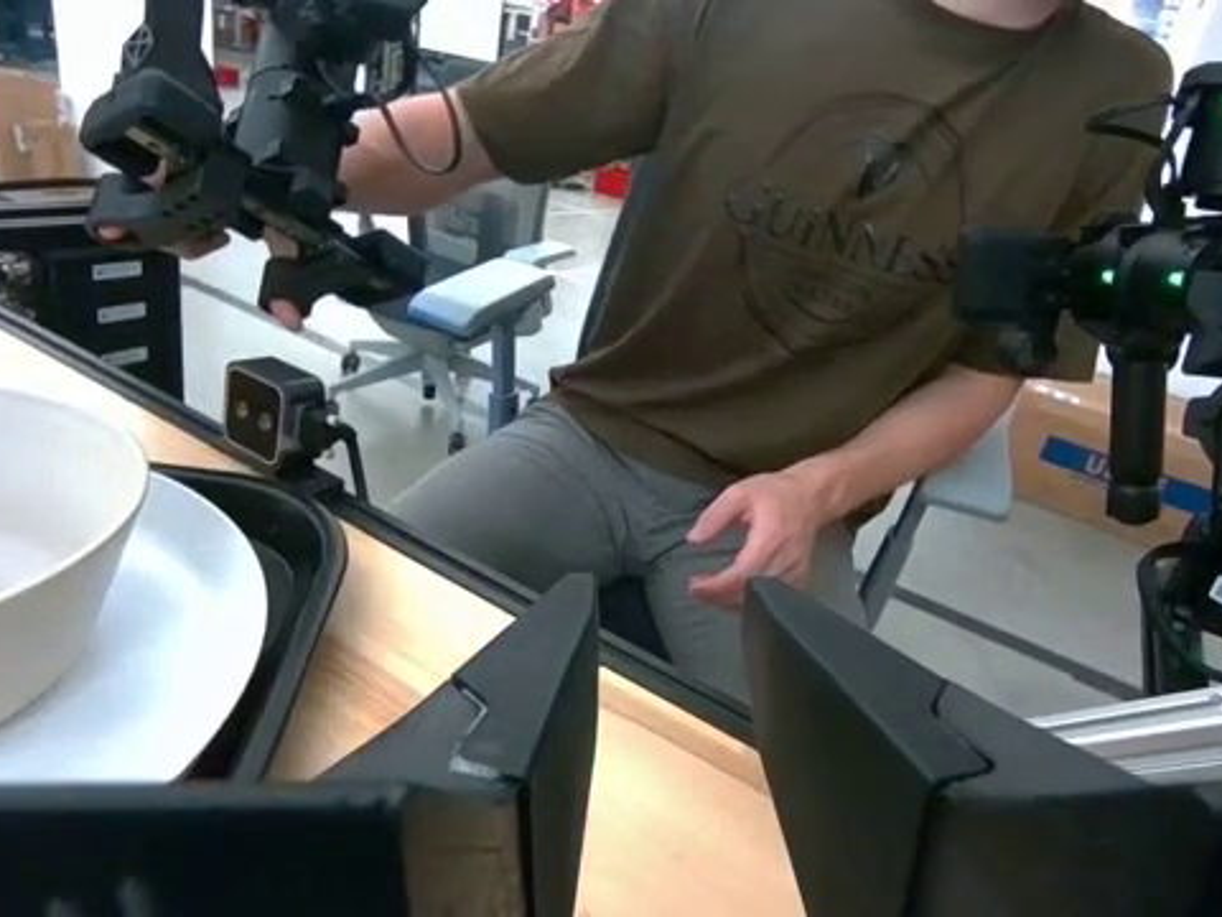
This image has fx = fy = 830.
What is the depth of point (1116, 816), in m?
0.04
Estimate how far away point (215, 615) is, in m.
0.29
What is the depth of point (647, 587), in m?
0.69
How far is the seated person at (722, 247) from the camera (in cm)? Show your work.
Actual size ≈ 47.8 cm
Endpoints: (459, 84), (997, 419)
Size in the image = sqrt((997 - 459)^2 + (419 - 84)^2) = 634 px
Depth = focal length * actual size / size in the image = 830 * 47.8 / 634 = 62.6 cm
